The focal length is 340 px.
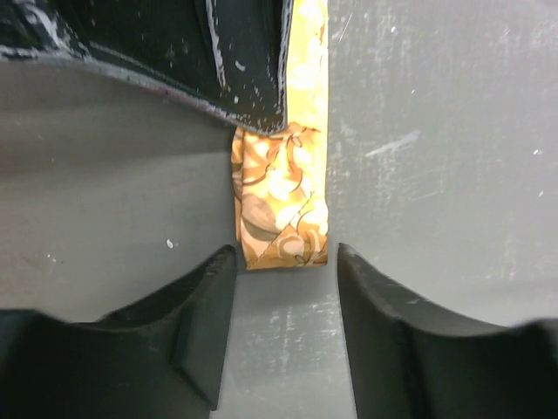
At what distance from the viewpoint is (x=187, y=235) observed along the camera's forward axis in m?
0.16

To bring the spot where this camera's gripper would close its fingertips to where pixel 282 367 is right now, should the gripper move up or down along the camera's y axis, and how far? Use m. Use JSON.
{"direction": "down", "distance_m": 0.060}

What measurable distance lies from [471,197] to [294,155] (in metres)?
0.10

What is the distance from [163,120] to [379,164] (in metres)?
0.10

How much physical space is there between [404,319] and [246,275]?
0.329ft

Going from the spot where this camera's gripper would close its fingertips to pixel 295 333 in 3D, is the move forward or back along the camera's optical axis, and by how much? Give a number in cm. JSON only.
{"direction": "forward", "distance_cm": 2.0}

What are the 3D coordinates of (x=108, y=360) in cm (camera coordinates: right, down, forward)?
(-2.5, 2.2, 4.8)

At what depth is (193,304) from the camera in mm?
84

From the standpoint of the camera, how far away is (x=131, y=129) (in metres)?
0.15

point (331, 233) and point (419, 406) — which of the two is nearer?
point (419, 406)

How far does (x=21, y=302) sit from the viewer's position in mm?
153

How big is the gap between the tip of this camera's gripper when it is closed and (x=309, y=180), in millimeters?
34

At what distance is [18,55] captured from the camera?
75 millimetres

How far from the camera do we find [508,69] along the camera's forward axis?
6.40 inches

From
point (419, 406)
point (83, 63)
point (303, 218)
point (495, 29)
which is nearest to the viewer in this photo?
point (419, 406)

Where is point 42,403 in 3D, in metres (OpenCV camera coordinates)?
(-0.026, 0.021, 0.037)

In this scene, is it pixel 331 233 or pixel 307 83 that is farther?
pixel 331 233

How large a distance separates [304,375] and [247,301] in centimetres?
5.0

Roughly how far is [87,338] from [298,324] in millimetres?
137

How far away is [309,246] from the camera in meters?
0.14

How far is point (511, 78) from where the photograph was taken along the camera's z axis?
0.536 ft

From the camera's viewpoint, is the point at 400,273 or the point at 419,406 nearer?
the point at 419,406

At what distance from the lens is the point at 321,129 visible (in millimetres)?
145

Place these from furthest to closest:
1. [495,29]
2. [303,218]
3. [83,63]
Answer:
[495,29]
[303,218]
[83,63]

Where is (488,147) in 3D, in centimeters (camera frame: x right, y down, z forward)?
(10.1, -3.1, 16.7)

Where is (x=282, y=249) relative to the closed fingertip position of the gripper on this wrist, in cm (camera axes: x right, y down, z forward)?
(-0.1, -0.3, -1.1)

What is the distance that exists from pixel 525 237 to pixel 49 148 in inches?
9.19
